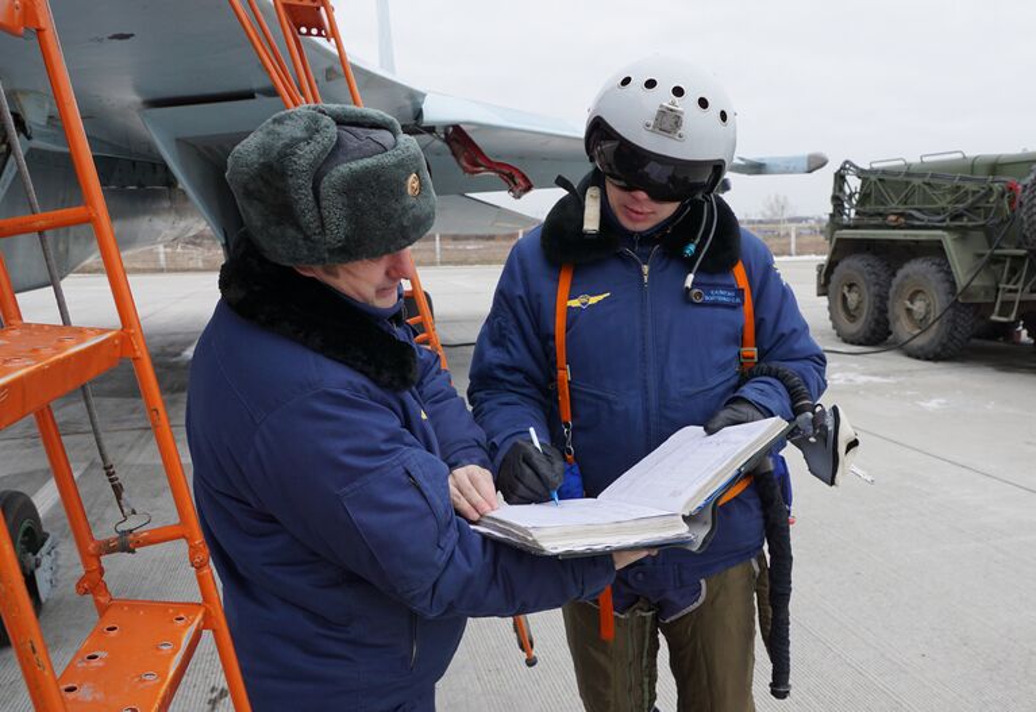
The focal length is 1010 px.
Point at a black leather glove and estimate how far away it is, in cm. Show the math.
Pixel: (530, 473)
Opposite edges: (500, 491), (561, 454)
Apparent size = √((561 - 500)² + (491 - 454)²) = 71 px
Physical size ≈ 12.2 cm
Depth = focal length · physical size / apparent size = 1010 · 12.2 / 71 = 173.5 cm
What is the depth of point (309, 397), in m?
1.346
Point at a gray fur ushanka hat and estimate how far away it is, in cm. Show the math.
Pixel: (330, 185)
Opposite edges: (227, 177), (432, 193)
Apparent size = √((432 - 227)² + (193 - 177)²) = 206 px
Physical size ≈ 27.2 cm
Depth = focal length · physical size / apparent size = 1010 · 27.2 / 206 = 133.4 cm
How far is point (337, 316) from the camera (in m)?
1.415
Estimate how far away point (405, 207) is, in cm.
138.0
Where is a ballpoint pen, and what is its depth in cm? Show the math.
Pixel: (540, 449)
Opposite edges: (530, 426), (558, 505)
Apparent size = √((558 - 530)² + (505 - 426)²) = 84 px
Physical size ≈ 14.4 cm
Depth = focal length · physical size / apparent size = 1010 · 14.4 / 84 = 173.1 cm
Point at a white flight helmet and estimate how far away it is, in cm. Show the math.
Pixel: (662, 129)
Opposite edges: (592, 106), (732, 151)
Apparent size = √((732 - 592)² + (151 - 106)²) = 147 px
Physical size ≈ 26.6 cm
Depth = focal length · physical size / apparent size = 1010 · 26.6 / 147 = 182.8 cm
